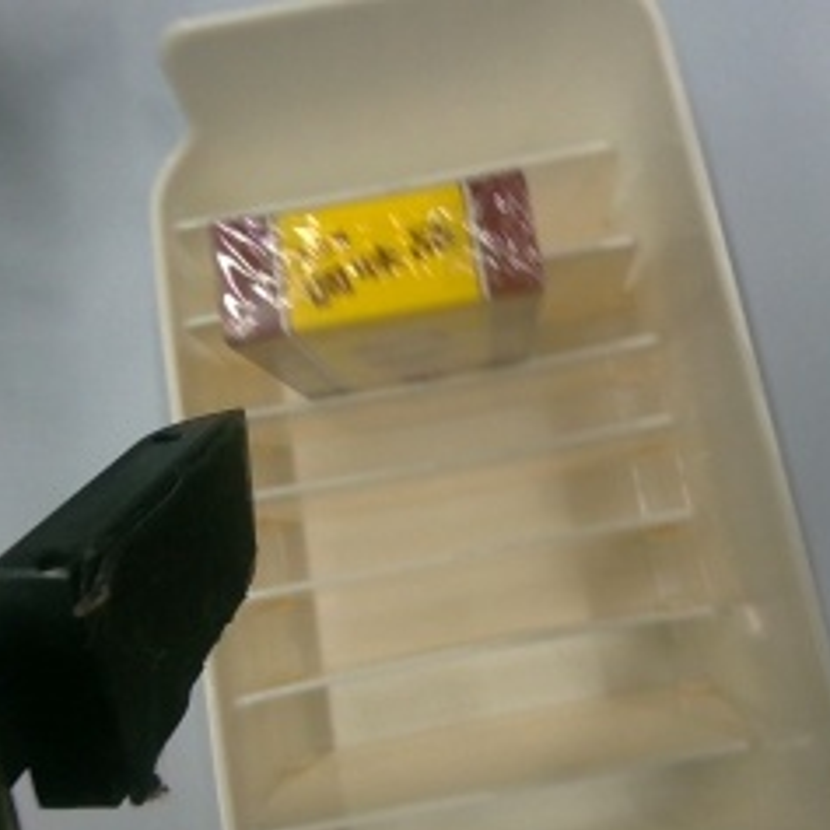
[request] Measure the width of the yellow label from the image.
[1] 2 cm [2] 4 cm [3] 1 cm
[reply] 1
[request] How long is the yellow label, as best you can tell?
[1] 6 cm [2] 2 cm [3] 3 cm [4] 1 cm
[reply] 3
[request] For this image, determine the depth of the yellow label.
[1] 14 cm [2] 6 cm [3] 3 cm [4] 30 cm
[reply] 1
